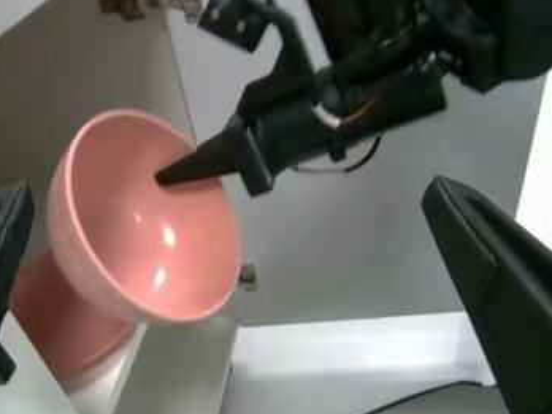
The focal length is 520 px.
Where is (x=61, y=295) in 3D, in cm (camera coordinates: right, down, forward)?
(-22.7, 9.4, 51.7)

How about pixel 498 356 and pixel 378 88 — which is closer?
pixel 498 356

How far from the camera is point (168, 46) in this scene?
0.570m

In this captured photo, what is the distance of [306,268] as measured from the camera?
77.4 centimetres

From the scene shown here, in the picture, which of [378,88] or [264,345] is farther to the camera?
[264,345]

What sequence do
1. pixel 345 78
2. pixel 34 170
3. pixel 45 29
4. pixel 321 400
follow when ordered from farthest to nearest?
pixel 321 400
pixel 34 170
pixel 45 29
pixel 345 78

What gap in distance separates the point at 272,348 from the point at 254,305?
0.529ft

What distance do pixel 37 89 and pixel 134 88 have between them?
0.129m

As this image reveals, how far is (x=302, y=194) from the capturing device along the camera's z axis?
27.41 inches

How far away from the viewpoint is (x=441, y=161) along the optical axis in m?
0.675

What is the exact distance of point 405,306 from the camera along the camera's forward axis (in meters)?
0.832

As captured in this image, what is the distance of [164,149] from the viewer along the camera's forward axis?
408 mm

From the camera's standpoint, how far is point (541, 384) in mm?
94

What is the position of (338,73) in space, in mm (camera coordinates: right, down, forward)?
(40, -90, 364)

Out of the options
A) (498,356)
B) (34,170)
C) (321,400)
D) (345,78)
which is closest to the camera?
(498,356)

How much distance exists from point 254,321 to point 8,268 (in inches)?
29.86

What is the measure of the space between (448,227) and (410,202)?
23.64 inches

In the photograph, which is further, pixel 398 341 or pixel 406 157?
pixel 398 341

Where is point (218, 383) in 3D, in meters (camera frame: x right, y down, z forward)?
(-0.087, 0.261, 0.755)

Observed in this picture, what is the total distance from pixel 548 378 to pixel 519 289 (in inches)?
0.63

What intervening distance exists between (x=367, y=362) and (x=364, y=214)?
1.043 feet

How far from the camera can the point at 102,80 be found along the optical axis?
60.0 centimetres

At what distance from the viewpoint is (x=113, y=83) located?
0.602m
